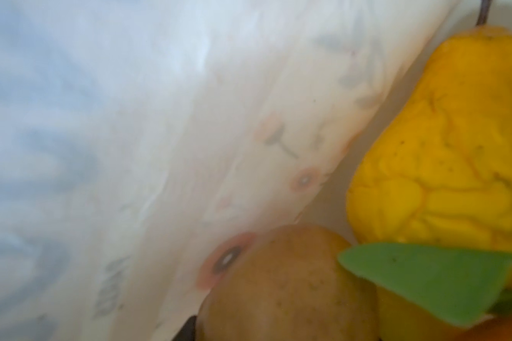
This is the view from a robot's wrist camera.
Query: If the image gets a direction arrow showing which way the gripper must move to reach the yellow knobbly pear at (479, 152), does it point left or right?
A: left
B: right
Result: B
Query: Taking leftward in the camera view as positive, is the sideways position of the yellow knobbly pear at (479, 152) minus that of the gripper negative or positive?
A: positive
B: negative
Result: B
